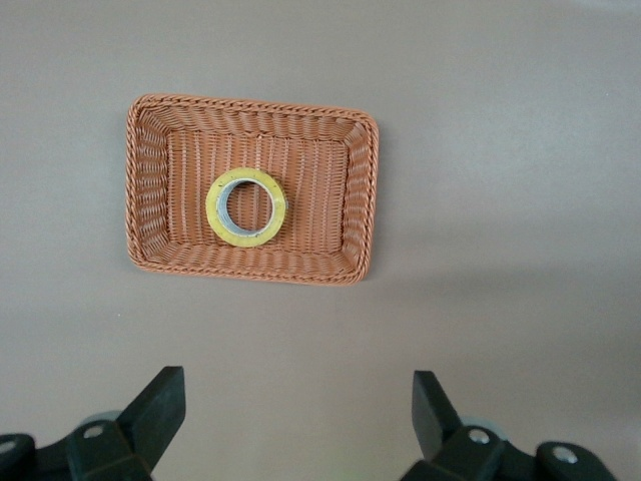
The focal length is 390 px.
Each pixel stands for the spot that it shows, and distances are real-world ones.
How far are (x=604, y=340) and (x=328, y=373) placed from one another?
465mm

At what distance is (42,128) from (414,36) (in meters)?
0.576

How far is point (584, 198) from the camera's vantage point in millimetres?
613

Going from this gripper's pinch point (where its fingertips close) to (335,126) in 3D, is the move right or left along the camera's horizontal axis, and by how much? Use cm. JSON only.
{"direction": "right", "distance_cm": 2.7}

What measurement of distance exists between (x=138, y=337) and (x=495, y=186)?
0.618 meters

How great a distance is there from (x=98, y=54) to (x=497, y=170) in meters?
0.628

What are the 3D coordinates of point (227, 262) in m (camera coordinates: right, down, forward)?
(-0.142, 0.025, 0.577)

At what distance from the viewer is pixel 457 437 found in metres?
0.108

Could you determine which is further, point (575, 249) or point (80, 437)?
point (575, 249)

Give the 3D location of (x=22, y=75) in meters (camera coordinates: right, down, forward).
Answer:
(-0.445, -0.250, 0.571)

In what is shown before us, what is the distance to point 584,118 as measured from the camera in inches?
23.53

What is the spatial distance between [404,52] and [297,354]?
0.498m

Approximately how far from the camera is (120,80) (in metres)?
0.575

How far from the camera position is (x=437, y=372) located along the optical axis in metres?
0.642

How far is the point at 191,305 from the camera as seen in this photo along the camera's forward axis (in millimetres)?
620

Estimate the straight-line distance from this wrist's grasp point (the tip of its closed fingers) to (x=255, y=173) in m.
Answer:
0.430

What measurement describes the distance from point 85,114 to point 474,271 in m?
0.648

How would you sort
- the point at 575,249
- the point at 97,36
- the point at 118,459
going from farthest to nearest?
the point at 575,249
the point at 97,36
the point at 118,459

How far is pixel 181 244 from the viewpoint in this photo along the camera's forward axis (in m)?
0.606

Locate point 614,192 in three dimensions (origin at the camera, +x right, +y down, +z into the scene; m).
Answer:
(0.463, -0.083, 0.613)

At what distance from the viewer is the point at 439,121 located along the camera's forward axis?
1.946ft

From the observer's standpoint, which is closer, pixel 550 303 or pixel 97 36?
pixel 97 36

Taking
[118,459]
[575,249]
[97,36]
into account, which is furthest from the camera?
[575,249]

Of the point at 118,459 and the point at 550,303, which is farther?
the point at 550,303

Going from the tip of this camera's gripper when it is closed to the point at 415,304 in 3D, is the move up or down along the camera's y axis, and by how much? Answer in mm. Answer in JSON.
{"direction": "down", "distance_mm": 33}

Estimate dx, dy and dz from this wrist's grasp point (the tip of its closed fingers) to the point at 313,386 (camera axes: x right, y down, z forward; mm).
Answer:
(-6, 172, 477)

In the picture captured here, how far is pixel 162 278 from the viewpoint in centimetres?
61.4
